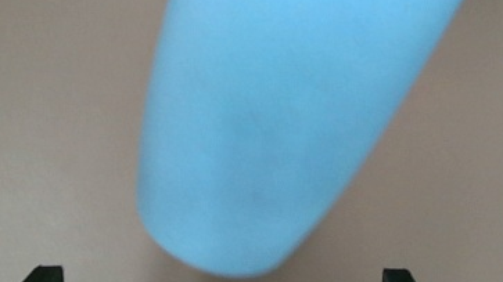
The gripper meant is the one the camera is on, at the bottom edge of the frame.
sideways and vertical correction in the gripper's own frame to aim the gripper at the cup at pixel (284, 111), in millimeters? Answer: right 19 millimeters, up 49 millimeters
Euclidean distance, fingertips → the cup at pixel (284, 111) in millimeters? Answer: 55 millimeters
